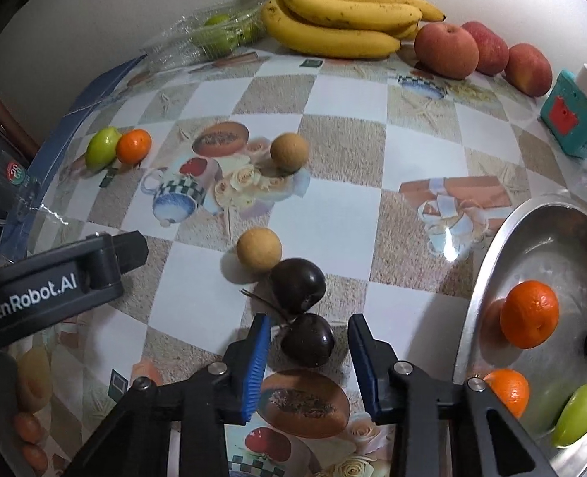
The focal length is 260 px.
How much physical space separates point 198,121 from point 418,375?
0.25 meters

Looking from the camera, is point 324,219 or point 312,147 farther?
point 312,147

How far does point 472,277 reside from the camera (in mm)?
126

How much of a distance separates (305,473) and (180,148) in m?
0.26

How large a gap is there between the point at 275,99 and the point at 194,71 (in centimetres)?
15.8

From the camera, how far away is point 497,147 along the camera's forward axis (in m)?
0.16

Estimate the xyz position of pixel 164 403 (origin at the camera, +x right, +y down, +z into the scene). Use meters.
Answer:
(-0.042, 0.050, 0.059)

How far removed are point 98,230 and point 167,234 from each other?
94mm

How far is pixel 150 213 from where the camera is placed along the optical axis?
180 mm

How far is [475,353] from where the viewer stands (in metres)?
0.10

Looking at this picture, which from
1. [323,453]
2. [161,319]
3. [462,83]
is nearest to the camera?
[323,453]

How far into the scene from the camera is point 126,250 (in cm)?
10.4

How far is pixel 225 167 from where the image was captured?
0.600ft

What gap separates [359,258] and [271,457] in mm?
129

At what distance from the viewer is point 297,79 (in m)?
0.21

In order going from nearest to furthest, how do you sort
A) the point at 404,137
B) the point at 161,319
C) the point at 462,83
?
the point at 161,319 → the point at 404,137 → the point at 462,83

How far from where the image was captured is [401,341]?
0.397ft

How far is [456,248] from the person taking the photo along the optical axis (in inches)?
5.28

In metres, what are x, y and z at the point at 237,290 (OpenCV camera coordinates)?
(-0.033, 0.030, 0.146)

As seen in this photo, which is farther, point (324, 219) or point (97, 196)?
point (97, 196)

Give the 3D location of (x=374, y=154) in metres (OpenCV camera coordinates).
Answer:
(0.057, -0.060, 0.166)

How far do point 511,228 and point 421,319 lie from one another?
7.4 cm

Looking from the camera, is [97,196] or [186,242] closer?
[186,242]
